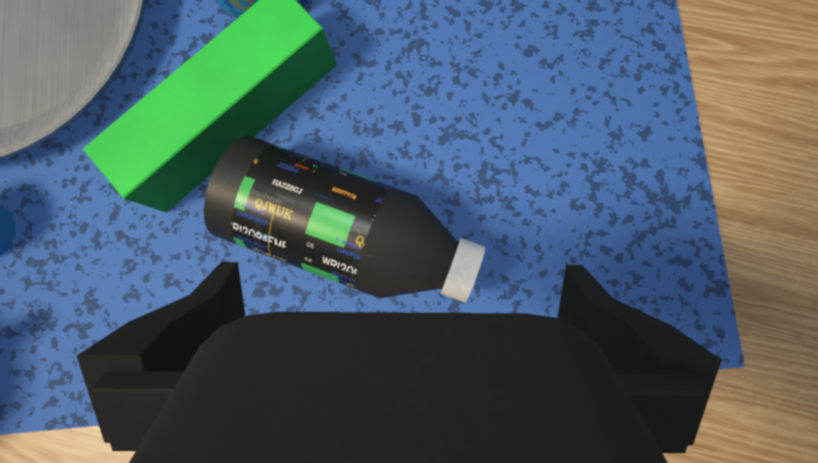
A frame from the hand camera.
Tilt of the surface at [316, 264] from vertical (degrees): 33 degrees
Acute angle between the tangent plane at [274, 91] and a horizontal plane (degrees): 90 degrees
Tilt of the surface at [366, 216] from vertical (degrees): 78 degrees
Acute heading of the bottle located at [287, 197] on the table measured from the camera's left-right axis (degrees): 20 degrees
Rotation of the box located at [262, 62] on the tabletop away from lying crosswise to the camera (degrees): 42 degrees
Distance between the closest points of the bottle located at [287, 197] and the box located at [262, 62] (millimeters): 15 millimetres
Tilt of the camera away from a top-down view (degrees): 8 degrees
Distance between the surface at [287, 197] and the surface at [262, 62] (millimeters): 77 millimetres
